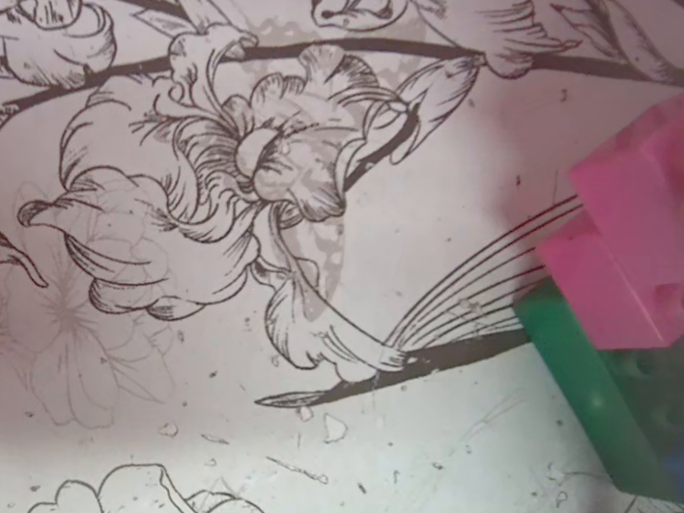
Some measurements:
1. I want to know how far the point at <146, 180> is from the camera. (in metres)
0.175
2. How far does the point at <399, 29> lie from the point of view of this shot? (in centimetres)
22.0
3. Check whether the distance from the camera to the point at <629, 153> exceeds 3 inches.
yes
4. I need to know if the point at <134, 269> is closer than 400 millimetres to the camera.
yes
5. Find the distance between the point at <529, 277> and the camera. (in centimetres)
22.8
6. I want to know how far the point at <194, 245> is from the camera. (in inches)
7.1
